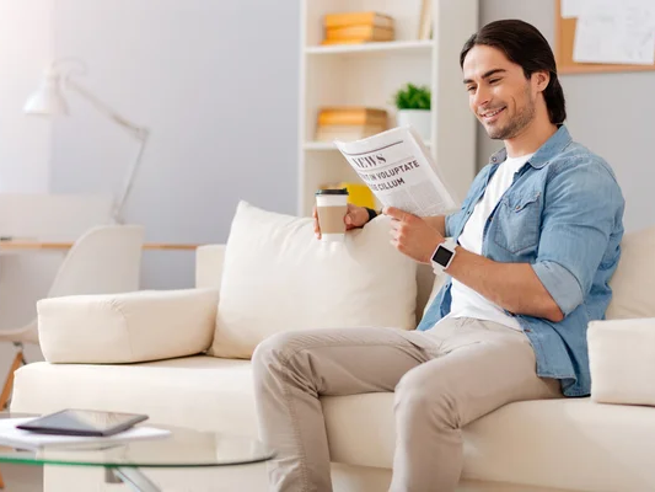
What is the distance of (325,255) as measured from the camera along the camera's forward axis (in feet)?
15.4

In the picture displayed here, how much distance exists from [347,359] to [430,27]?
112 inches

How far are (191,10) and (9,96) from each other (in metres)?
0.98

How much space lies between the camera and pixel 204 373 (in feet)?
14.3

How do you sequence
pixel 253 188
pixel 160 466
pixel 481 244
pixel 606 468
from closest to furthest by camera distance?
pixel 160 466, pixel 606 468, pixel 481 244, pixel 253 188

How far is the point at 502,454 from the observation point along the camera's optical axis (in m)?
3.50

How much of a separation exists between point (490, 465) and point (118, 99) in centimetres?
488

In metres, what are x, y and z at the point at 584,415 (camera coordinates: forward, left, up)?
(3.43, -0.49, -0.32)

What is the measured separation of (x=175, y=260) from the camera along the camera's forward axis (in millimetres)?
7907

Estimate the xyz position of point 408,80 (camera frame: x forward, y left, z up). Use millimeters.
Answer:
(6864, -308, 628)

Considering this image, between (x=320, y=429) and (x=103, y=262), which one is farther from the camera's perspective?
(x=103, y=262)

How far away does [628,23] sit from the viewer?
6182 mm

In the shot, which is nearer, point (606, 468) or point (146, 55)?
point (606, 468)

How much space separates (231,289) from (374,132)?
1900 millimetres

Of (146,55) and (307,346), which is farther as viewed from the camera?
(146,55)

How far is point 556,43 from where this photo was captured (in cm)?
641

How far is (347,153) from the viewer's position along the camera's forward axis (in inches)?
156

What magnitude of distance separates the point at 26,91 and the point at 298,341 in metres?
4.68

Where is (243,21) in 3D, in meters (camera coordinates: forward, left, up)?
(7.65, 0.35, 0.95)

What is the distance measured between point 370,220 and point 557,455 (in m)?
1.33

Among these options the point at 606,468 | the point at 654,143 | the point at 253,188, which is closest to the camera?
the point at 606,468

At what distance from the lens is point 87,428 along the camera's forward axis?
293 cm

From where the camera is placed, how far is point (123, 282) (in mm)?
6432
